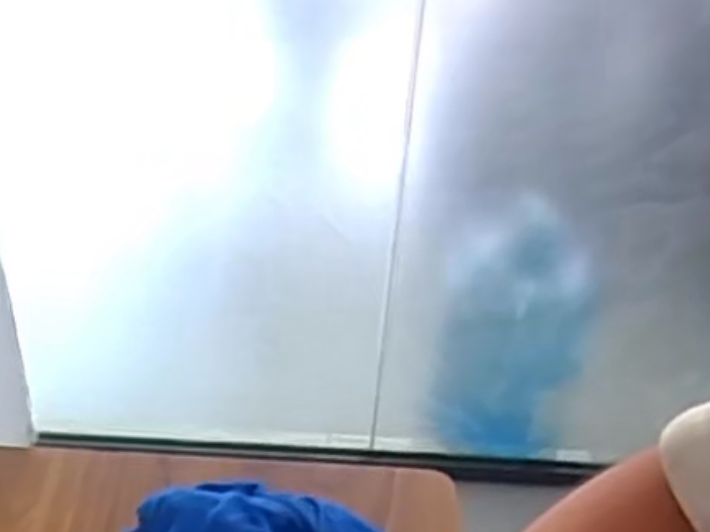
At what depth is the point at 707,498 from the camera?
0.37m

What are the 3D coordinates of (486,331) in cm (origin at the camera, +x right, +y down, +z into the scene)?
(21.2, 10.6, 165.8)

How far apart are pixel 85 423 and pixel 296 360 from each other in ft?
1.37

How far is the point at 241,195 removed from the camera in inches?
60.37

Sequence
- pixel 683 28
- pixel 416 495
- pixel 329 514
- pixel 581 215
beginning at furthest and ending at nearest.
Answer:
pixel 581 215
pixel 683 28
pixel 416 495
pixel 329 514

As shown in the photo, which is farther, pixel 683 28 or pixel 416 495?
pixel 683 28

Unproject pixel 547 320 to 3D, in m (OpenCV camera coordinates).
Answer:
(0.306, 0.086, 1.643)

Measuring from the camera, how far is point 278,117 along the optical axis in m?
1.41

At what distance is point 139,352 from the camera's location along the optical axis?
175.6 centimetres

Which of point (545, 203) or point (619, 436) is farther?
point (619, 436)

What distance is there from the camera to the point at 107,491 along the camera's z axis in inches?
33.32

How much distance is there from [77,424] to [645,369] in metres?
1.01

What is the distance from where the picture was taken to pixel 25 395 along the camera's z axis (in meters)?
1.78

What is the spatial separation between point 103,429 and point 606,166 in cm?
101.3

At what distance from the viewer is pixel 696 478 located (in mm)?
375

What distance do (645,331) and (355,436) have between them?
562mm

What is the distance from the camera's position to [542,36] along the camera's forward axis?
1.34 m

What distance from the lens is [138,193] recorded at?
1.50 metres

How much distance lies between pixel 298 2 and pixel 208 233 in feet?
1.62

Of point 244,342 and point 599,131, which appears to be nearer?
point 599,131

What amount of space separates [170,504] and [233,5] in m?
0.64

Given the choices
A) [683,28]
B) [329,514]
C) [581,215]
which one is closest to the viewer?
[329,514]

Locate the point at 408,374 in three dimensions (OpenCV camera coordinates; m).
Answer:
(0.089, 0.185, 1.738)
